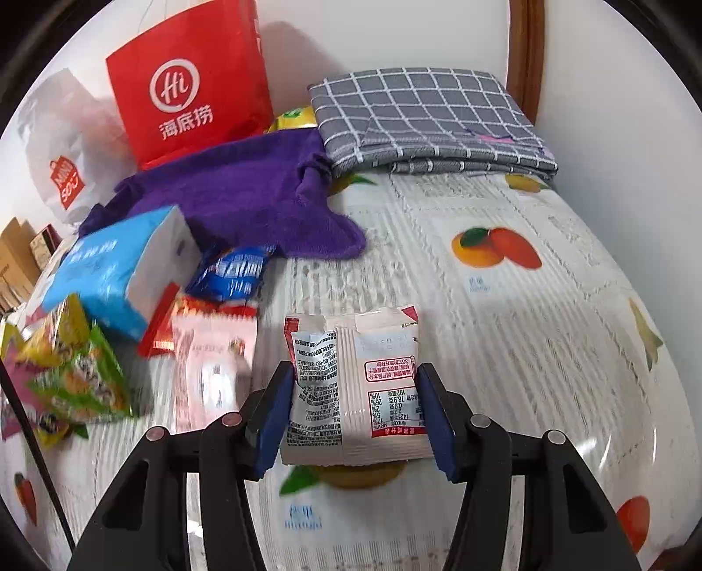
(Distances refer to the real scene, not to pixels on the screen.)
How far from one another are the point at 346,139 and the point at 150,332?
25.9 centimetres

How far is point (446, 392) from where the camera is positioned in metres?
0.090

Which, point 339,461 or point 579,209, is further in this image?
point 579,209

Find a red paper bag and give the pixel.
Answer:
(189, 84)

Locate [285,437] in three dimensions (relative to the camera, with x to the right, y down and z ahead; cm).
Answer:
(-2.9, 5.6, 9.7)

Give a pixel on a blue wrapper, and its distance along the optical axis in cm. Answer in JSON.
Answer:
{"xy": [233, 272], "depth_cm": 16.0}

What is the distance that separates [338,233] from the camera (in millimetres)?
184

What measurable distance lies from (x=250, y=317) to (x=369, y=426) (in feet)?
0.255

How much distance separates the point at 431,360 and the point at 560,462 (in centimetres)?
9.2

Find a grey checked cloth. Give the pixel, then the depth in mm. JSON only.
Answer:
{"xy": [421, 119], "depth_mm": 298}

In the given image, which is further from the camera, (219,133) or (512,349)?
(219,133)

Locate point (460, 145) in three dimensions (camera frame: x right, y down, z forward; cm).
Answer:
(12.1, -17.8, 26.1)

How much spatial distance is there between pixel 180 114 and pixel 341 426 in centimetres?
42.6

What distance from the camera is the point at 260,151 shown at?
0.312m

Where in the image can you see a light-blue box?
(119,272)

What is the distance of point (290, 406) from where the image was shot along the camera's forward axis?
0.100 meters

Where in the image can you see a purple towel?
[246,202]

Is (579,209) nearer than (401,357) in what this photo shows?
No

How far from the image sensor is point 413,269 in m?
0.181

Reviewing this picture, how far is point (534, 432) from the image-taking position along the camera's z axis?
0.347 feet

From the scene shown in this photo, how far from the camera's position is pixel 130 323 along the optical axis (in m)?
0.128

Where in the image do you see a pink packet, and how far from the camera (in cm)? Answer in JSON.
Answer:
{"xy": [211, 365], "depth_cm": 11.4}

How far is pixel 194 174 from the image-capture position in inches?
12.41
